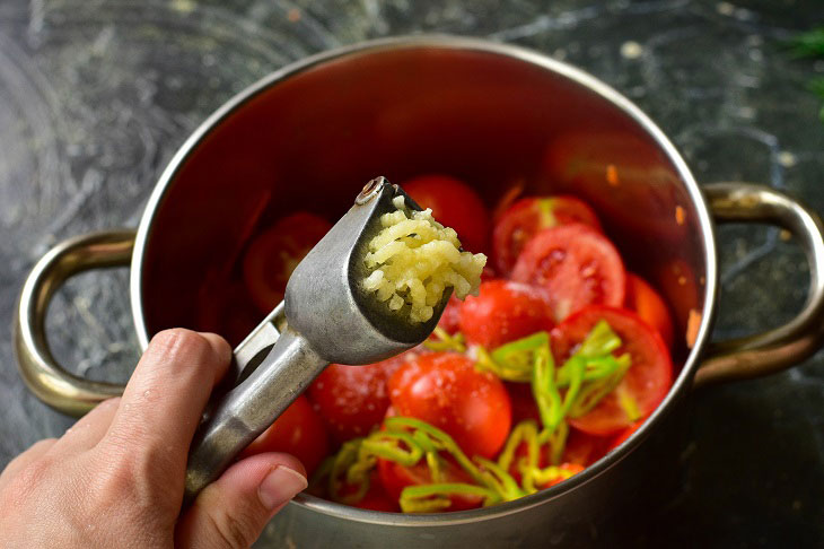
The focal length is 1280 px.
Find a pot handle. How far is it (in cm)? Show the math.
Location: (35, 317)
Endpoints: (46, 403), (80, 236)
Span in pixels = √((80 - 46)² + (403 - 236)²) = 170 px
Real span ≈ 6.3 cm
Depth = focal length × real span / span in pixels = 1280 × 6.3 / 170 = 47.4 cm
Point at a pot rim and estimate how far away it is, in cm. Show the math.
Location: (518, 57)
Endpoints: (207, 120), (690, 382)
Span in pixels = √((690 - 207)² + (382 - 120)²) = 549 px
Real span ≈ 21.3 cm
Depth = focal length × real span / span in pixels = 1280 × 21.3 / 549 = 49.7 cm
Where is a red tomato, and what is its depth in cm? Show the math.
Location: (634, 380)
Endpoints: (596, 305), (637, 418)
Span in pixels = √((637 - 596)² + (418 - 305)²) = 120 px
Real span ≈ 4.7 cm
Depth = focal length × real span / span in pixels = 1280 × 4.7 / 120 = 50.1 cm
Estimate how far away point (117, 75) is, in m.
0.685
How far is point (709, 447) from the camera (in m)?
0.544
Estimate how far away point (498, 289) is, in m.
0.519
